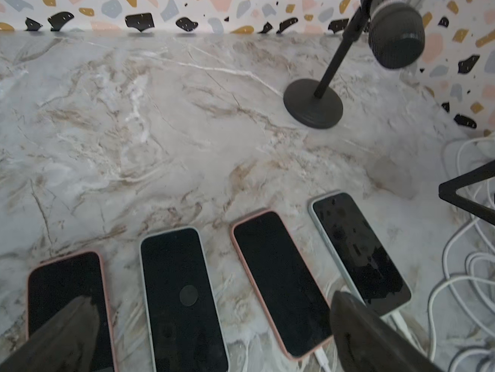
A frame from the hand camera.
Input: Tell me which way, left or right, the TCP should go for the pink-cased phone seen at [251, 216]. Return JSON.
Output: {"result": "right"}
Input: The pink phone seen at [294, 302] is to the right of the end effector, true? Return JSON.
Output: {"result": true}
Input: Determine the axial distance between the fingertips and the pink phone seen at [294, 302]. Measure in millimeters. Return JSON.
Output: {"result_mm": 129}
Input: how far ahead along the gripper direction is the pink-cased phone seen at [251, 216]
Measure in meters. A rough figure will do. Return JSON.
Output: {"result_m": 0.21}
